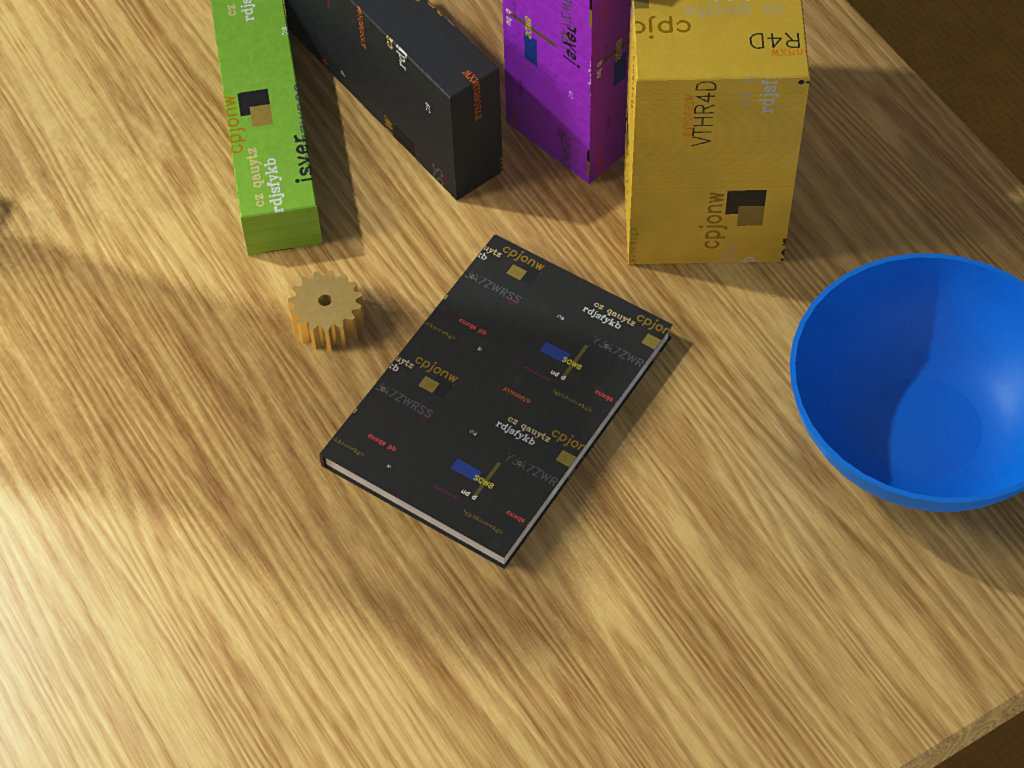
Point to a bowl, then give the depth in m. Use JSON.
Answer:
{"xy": [917, 380], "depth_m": 1.224}

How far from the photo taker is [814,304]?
46.74 inches

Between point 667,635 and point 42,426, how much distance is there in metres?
0.370

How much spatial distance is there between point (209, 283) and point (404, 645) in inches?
10.37

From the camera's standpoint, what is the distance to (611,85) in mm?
1250

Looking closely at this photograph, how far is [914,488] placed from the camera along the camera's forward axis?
1.184 metres

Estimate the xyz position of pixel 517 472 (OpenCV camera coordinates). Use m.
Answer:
(0.003, 0.048, 1.186)

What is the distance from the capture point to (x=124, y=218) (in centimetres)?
130.1

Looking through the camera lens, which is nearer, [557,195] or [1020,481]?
[1020,481]

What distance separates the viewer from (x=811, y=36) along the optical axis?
1368 mm

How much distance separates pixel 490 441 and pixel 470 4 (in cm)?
33.4

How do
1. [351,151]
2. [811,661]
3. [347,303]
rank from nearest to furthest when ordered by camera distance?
[811,661] → [347,303] → [351,151]

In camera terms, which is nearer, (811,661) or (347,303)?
(811,661)

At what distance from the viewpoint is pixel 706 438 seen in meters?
1.211

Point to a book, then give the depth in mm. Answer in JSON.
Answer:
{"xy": [497, 399], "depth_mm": 1211}

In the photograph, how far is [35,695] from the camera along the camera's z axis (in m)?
1.135

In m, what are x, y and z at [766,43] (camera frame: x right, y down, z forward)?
(0.134, -0.179, 1.148)

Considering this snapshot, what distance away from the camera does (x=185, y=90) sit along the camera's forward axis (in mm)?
1354

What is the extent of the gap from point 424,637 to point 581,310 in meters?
0.217
